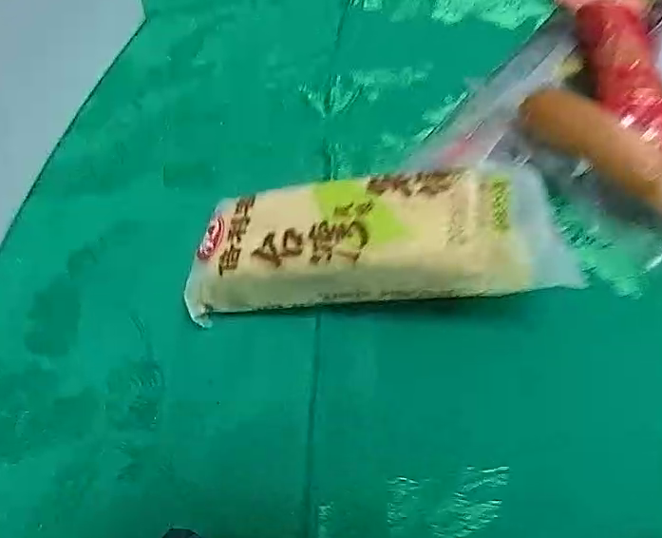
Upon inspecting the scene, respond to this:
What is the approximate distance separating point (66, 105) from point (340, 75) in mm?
133

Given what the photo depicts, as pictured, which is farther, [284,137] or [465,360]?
[284,137]

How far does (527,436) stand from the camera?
123 millimetres

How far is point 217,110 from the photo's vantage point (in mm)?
245

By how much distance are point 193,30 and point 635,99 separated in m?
0.249

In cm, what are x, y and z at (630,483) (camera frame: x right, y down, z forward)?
(6.5, 4.6, 11.0)

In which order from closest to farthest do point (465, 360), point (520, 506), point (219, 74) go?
1. point (520, 506)
2. point (465, 360)
3. point (219, 74)

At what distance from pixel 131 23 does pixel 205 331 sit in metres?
0.265

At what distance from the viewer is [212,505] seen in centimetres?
12.3

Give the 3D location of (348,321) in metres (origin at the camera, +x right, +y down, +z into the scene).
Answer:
(0.004, 0.014, 0.153)

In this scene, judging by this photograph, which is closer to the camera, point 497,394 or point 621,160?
point 497,394

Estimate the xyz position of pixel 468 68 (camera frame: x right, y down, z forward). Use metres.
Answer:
(0.057, -0.091, 0.246)

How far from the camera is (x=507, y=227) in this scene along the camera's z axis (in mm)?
132

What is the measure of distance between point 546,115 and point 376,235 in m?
0.071

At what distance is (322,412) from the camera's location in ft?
0.445

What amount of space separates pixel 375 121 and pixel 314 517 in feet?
0.500

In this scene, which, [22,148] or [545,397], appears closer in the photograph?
[545,397]

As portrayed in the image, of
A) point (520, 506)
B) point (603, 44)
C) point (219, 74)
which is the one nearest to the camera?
point (520, 506)

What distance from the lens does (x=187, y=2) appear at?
36.8 cm

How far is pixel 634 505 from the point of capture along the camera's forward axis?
106 millimetres

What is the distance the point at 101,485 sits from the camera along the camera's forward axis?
0.427ft

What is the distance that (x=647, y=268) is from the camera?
153mm

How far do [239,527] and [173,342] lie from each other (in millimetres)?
58
